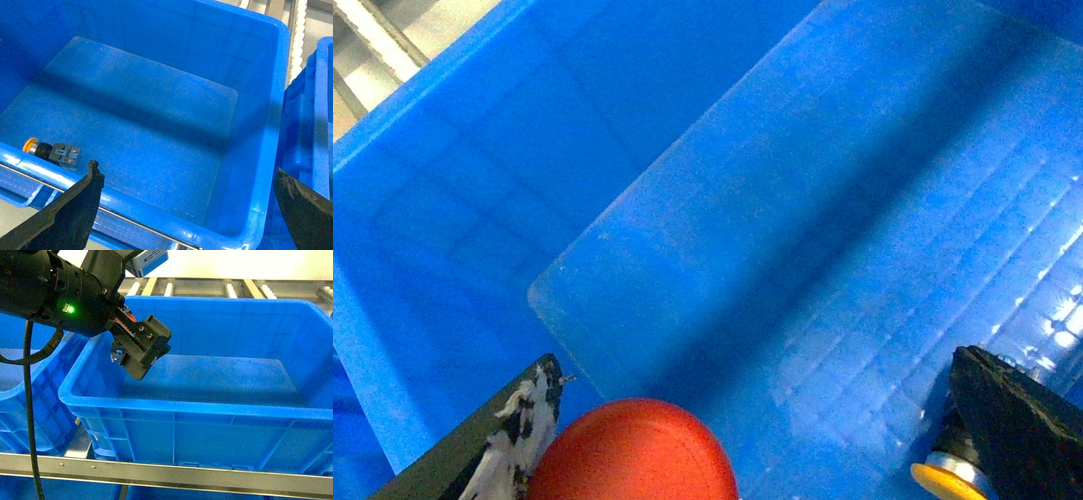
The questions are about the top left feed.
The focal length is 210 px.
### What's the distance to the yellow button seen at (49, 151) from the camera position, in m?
around 0.311 m

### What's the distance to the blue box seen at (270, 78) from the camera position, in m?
around 0.263 m

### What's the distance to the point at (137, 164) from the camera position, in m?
around 0.355 m

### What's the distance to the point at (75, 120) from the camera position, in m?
around 0.382 m

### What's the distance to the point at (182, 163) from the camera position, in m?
around 0.361 m

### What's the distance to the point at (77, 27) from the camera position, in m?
around 0.452 m

